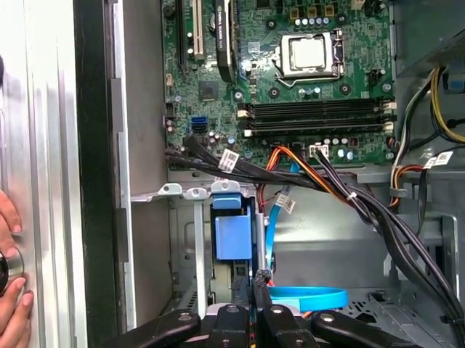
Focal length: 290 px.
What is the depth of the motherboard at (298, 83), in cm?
31.0
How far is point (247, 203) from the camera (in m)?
0.182
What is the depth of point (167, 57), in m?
0.317
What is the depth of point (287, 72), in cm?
30.4
